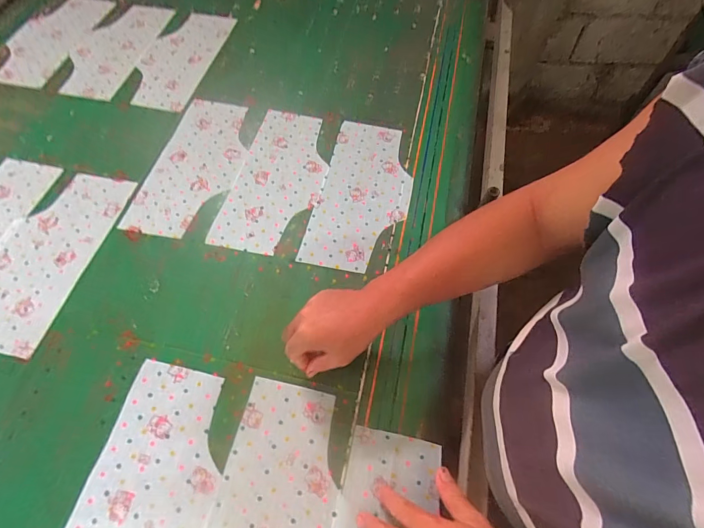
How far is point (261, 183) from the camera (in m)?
0.685
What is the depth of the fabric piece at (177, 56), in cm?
84.2
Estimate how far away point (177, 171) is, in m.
0.702
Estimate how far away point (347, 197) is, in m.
0.666
